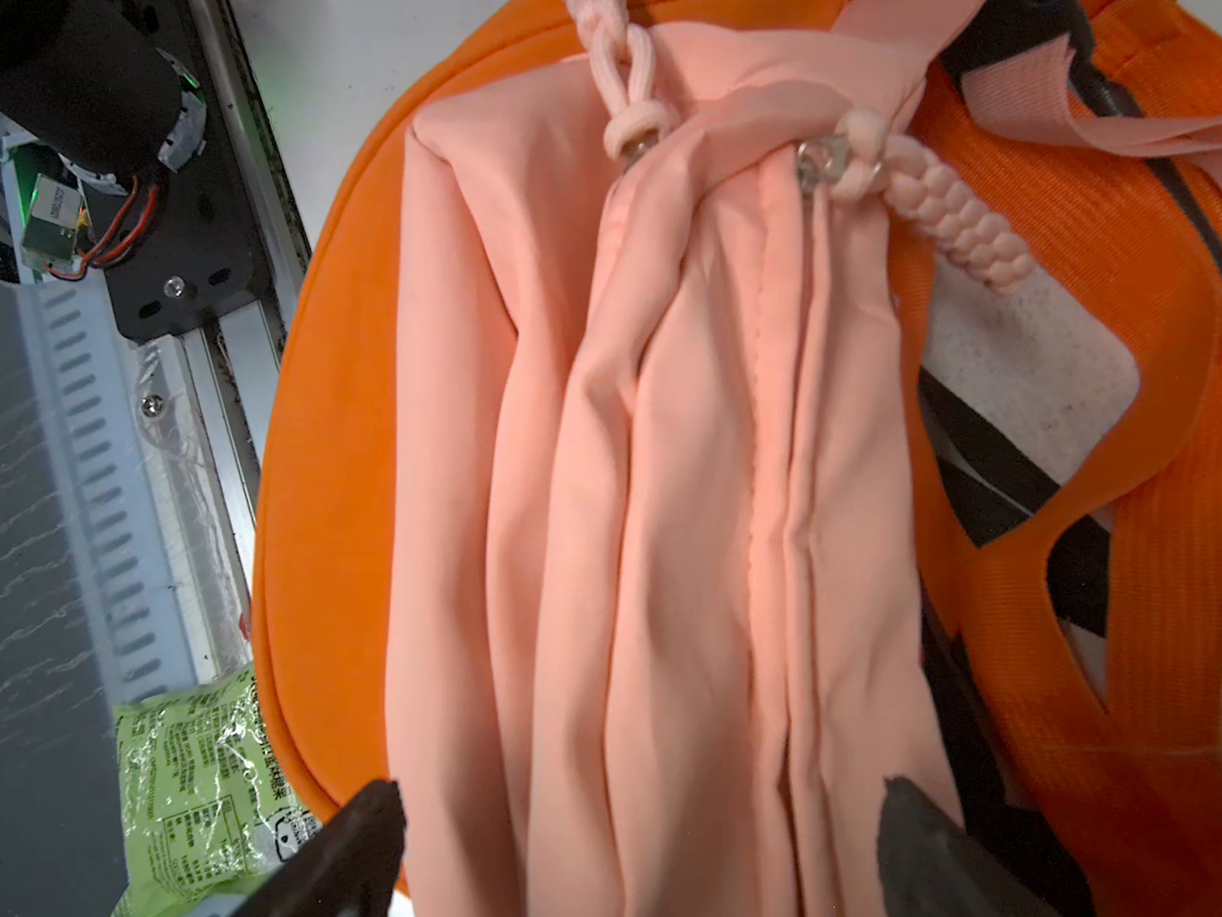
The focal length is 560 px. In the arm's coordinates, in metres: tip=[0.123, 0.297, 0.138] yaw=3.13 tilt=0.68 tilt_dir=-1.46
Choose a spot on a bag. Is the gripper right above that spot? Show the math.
Bag: pixel (651, 422)
Spot straight below the gripper: (644, 798)
Error right in the image ≈ 0.002 m
Error up in the image ≈ 0.064 m
Image right, in the arm's axes = (cos(yaw), sin(yaw)) = (cos(3.13), sin(3.13)) = (-1.000, 0.012)
Image up, in the arm's axes = (-sin(yaw), cos(yaw)) = (-0.012, -1.000)
Move = error right × image right + error up × image up = 0.002 × (-1.000, 0.012) + 0.064 × (-0.012, -1.000) = (-0.003, -0.064) m
Target = tip + move = (0.123, 0.297) + (-0.003, -0.064) = (0.120, 0.233) m
Length of the move = √((-0.003)² + (-0.064)²) = 0.064 m
Lined up (within 0.02 m)? 0.064 ≥ 0.02, so no
